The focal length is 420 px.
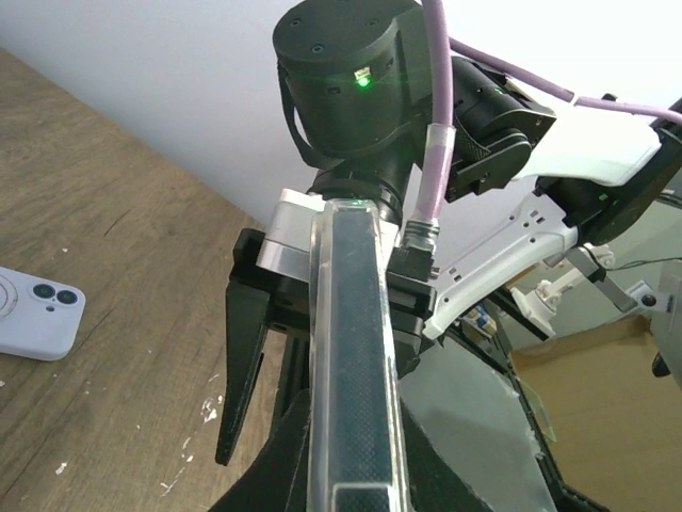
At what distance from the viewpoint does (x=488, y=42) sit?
0.623 metres

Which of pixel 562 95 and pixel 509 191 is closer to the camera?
pixel 562 95

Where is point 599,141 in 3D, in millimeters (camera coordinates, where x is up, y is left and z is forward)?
(93, -199, 324)

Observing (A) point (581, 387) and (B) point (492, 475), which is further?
(A) point (581, 387)

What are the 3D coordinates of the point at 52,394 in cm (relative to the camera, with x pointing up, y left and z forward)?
(-10.4, 22.8, 32.1)

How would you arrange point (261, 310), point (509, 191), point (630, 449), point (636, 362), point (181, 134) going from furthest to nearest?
point (636, 362)
point (630, 449)
point (509, 191)
point (181, 134)
point (261, 310)

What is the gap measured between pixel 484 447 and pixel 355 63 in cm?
68.2

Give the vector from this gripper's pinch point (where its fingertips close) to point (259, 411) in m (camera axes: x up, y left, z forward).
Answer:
(-0.126, 0.092, 0.347)

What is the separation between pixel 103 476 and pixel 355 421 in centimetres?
33.5

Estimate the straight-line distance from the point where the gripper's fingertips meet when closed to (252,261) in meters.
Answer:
0.118

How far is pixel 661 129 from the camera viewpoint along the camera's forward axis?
362mm

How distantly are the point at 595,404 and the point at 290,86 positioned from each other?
11.672 ft

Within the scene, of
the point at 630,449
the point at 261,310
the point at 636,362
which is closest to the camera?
the point at 261,310

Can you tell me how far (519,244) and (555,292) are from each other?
1.126 metres

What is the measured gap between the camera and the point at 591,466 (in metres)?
2.775

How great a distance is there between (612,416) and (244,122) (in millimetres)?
3289

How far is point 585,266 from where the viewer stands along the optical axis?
78.4 centimetres

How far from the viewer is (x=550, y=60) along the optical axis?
63.4 centimetres

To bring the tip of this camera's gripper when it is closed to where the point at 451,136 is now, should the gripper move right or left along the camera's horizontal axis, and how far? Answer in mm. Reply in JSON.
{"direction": "right", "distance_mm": 38}

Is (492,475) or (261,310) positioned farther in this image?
(492,475)

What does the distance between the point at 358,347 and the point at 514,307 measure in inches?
57.29

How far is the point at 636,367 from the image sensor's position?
3.016 m

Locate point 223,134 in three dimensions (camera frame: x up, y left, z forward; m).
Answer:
(0.208, 0.204, 0.695)

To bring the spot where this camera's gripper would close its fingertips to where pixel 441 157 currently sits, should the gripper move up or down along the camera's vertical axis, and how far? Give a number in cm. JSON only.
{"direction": "up", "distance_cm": 7.2}

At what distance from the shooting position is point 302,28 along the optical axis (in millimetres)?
193

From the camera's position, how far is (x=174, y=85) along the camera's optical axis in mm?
657

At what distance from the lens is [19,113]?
1.681 ft
